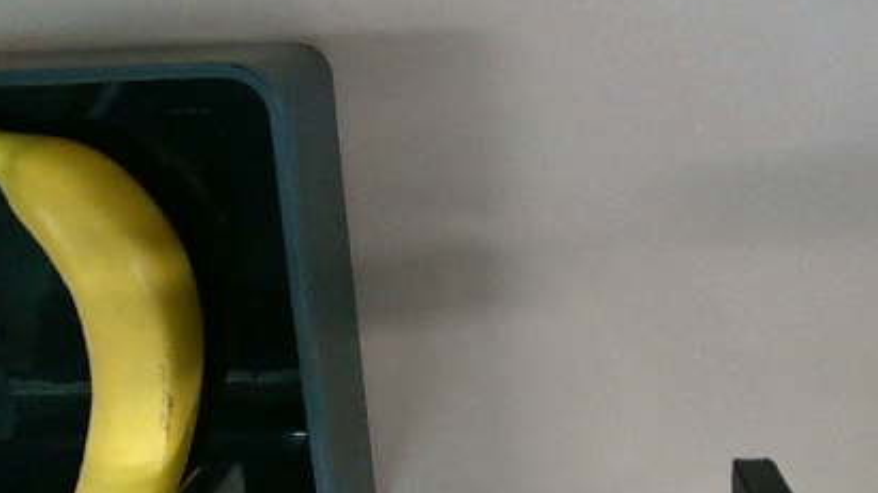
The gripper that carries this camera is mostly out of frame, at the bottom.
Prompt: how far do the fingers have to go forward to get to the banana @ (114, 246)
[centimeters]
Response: 11.5 centimeters

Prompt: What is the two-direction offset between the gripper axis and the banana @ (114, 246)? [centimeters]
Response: Left by 13.1 centimeters, then up by 2.3 centimeters

